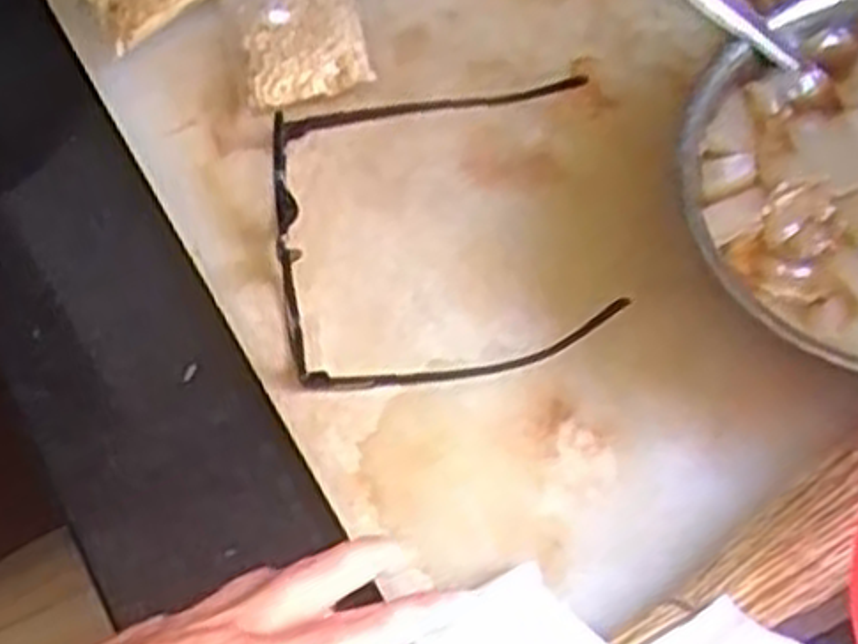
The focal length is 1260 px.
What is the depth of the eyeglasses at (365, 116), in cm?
56.3
